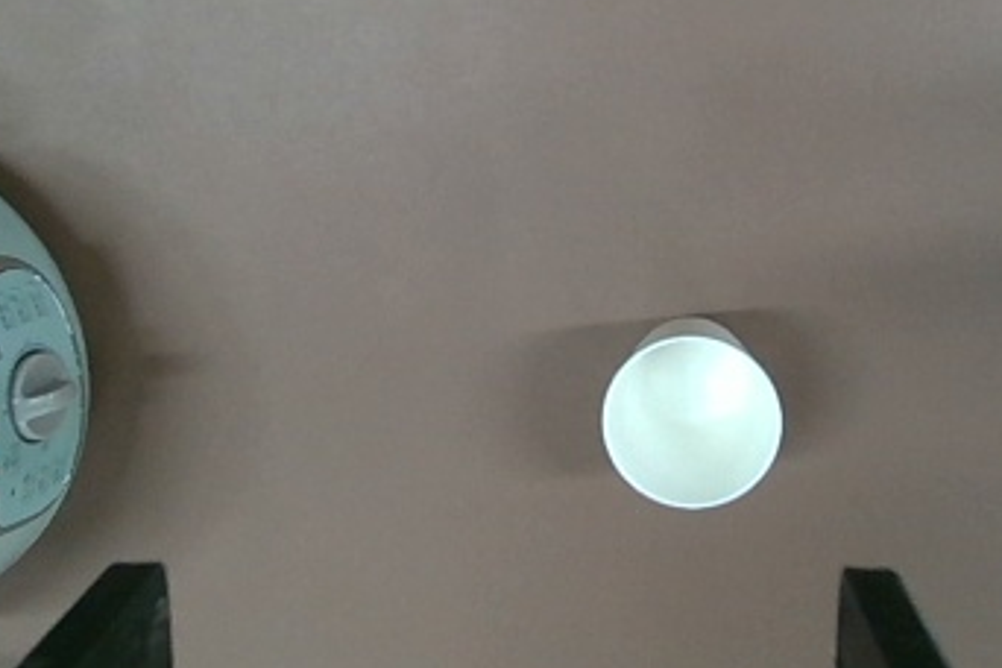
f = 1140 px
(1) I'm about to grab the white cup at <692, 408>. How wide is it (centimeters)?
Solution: 7.6 centimeters wide.
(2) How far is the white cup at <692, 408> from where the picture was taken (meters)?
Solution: I'd say 0.513 meters.
